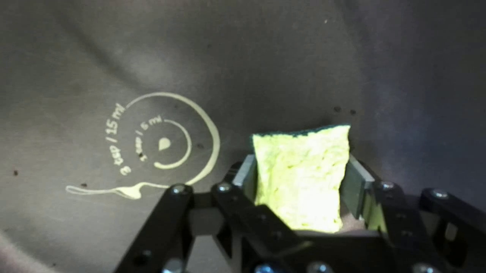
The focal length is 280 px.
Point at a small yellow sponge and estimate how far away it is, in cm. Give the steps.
Location: (302, 157)
Opposite edges: (258, 183), (342, 178)
Apparent size = sqrt((342 - 258)**2 + (183 - 178)**2) = 84 px
Physical size ~ 4.5 cm
Distance from the camera = focal length * physical size / apparent size = 280 * 4.5 / 84 = 15.0 cm
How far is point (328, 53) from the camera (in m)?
0.145
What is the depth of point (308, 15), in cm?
13.8
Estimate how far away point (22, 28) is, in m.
0.130
